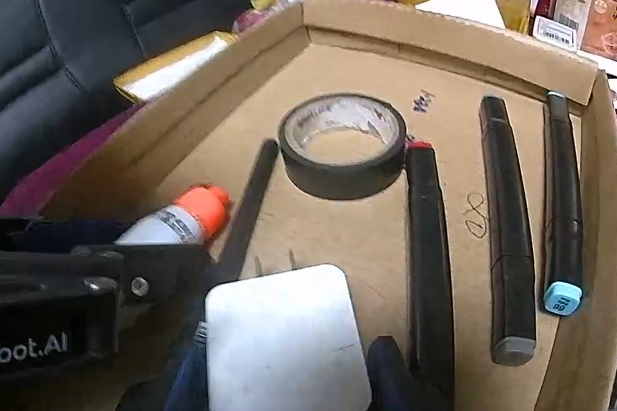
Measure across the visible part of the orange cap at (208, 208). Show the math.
Real size ~ 2.1 cm
Edge pixels: (191, 187), (223, 225)
Size in pixels = sqrt((223 - 191)**2 + (225 - 187)**2) = 50 px
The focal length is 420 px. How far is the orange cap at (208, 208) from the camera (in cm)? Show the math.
Distance from the camera = focal length * real size / size in pixels = 420 * 2.1 / 50 = 17.6 cm
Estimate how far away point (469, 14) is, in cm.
21.4
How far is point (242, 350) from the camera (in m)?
0.113
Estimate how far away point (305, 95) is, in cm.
23.4
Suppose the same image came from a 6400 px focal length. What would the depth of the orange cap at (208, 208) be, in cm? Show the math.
Distance from the camera = focal length * real size / size in pixels = 6400 * 2.1 / 50 = 268.8 cm
